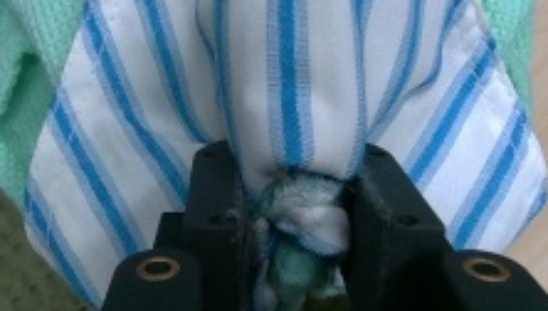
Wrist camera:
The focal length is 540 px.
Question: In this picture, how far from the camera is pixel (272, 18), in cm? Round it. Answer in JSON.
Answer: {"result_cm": 9}

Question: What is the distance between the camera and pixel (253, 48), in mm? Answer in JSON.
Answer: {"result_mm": 86}

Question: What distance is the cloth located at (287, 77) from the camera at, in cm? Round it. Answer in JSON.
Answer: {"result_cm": 9}

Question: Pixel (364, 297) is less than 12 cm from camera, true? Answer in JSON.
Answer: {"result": true}

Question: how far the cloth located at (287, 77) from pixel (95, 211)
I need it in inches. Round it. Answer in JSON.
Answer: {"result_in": 2}

